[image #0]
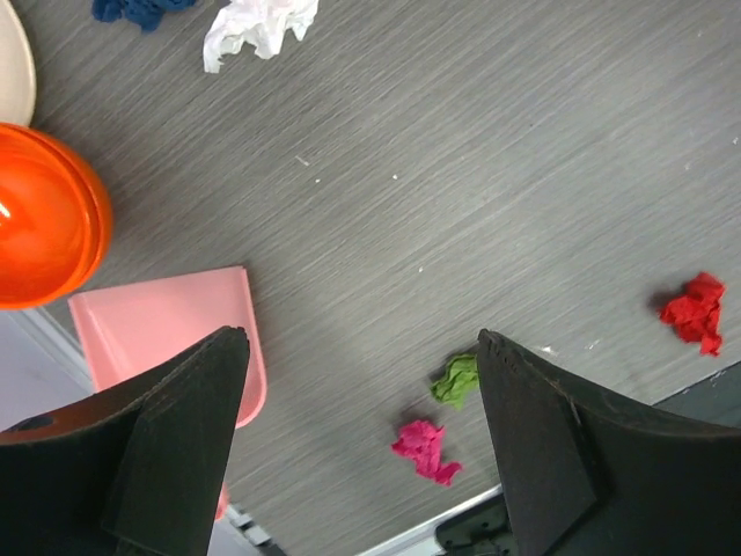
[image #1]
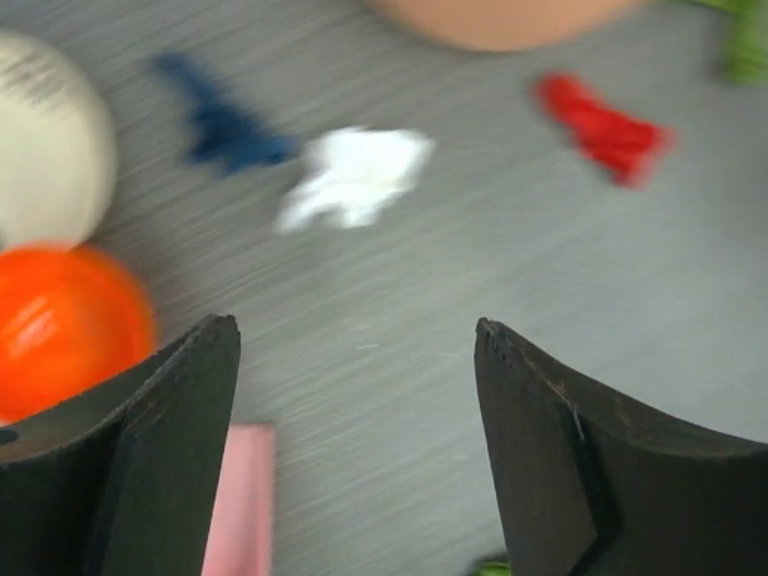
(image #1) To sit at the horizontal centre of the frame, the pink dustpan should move right.
